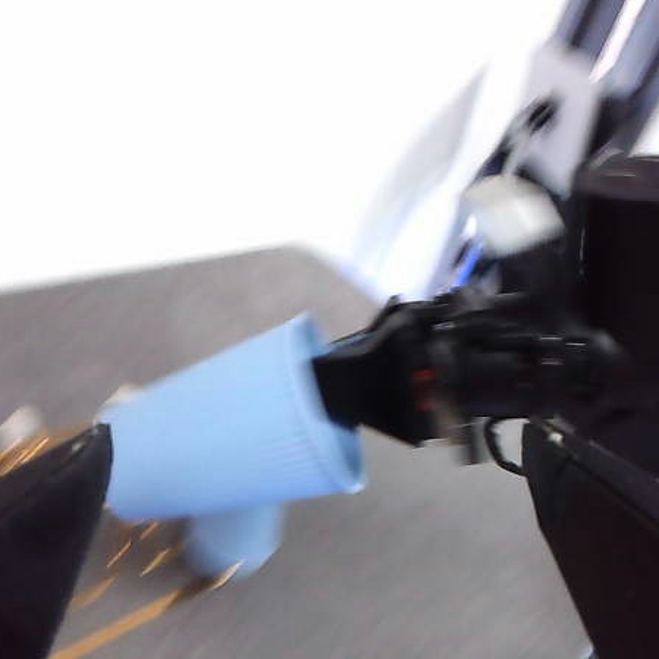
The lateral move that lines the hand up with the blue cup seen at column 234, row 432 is 4 cm to the left.
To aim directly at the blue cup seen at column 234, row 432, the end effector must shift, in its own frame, down.
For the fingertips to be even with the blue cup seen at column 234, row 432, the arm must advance 18 cm.
